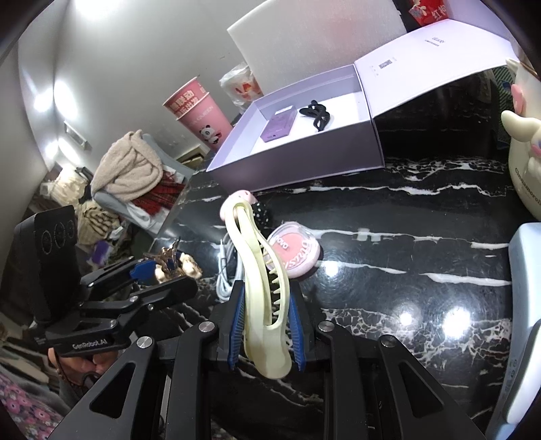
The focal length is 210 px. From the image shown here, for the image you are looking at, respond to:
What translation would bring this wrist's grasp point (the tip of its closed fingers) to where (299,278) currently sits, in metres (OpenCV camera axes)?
(0.027, 0.004, 0.046)

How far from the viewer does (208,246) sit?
27.7 centimetres

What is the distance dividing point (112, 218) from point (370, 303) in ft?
7.372

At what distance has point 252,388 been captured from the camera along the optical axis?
0.137 metres

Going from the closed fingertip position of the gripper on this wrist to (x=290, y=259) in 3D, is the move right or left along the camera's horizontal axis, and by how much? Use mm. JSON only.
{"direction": "right", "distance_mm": 20}

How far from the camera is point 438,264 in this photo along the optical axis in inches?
4.39

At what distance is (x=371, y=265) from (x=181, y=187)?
3.254 feet

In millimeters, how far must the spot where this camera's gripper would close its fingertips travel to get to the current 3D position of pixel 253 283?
28

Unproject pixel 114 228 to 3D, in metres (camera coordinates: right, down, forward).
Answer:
(-1.542, -0.026, 1.695)

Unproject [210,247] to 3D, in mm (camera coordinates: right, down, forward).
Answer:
(-75, 22, 271)

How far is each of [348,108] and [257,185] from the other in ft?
0.635

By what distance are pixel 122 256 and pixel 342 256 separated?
3.693ft

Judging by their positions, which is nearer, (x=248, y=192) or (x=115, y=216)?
(x=248, y=192)

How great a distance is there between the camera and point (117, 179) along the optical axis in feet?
2.502

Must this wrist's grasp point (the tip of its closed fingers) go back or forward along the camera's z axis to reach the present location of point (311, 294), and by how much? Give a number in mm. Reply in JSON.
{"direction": "forward", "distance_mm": 32}

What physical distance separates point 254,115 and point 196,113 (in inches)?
4.55

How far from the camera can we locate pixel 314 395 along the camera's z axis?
11.1 cm

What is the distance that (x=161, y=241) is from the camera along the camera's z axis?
1.252ft

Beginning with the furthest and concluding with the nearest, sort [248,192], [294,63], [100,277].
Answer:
[294,63]
[248,192]
[100,277]

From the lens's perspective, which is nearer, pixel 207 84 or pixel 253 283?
pixel 253 283

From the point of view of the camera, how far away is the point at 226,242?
25.7cm

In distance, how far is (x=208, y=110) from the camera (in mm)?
331

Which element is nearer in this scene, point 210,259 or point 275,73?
point 210,259

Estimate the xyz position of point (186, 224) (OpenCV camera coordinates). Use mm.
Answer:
(-143, -12, 351)

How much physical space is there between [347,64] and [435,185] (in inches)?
11.09

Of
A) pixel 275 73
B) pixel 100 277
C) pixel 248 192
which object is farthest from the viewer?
pixel 275 73

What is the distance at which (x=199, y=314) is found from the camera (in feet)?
0.708
